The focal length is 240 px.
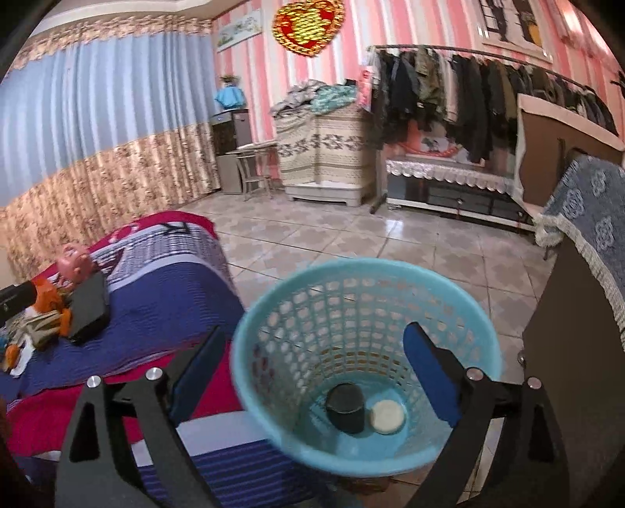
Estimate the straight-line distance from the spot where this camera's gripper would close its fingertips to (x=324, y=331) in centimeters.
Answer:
21.4

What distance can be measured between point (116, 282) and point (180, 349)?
22.6 centimetres

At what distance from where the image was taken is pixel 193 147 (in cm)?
240.0

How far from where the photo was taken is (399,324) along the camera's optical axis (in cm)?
31.4

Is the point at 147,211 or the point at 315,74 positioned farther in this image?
the point at 147,211

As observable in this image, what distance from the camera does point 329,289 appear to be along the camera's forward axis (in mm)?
309

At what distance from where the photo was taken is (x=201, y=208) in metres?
2.404

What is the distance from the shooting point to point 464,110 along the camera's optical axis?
109.2cm

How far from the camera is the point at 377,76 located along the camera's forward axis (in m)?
1.276

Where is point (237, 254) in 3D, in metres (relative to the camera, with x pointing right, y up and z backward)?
(-0.455, 0.010, -1.396)

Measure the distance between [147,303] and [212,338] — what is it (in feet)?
0.727

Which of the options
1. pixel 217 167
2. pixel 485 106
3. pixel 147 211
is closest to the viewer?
pixel 485 106

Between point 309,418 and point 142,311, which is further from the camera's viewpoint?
point 309,418

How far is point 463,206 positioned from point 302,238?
1.221 meters

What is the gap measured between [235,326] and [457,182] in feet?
5.801

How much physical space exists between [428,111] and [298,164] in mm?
1143

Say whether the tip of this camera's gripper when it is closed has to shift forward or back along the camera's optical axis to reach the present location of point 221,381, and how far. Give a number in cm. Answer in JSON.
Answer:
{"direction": "forward", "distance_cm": 3.9}

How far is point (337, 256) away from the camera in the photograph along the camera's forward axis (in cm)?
129.3

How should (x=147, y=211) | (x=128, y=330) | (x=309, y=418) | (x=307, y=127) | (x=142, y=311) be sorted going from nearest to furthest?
(x=128, y=330)
(x=142, y=311)
(x=309, y=418)
(x=307, y=127)
(x=147, y=211)

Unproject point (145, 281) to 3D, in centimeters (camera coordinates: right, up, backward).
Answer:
(-24.0, -3.6, -28.3)

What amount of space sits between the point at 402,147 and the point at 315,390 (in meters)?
2.029

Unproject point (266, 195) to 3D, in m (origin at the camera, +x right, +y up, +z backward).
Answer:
(-0.487, 0.638, -2.450)

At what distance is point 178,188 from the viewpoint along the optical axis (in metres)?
2.419

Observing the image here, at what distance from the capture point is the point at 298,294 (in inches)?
11.29

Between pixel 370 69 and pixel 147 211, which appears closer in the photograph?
pixel 370 69

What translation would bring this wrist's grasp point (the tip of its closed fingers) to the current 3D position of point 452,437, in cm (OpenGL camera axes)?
(3.6, -1.2, 8.7)

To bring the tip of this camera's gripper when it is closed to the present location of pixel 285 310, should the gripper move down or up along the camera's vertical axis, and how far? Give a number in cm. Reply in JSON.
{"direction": "down", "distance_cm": 2.5}
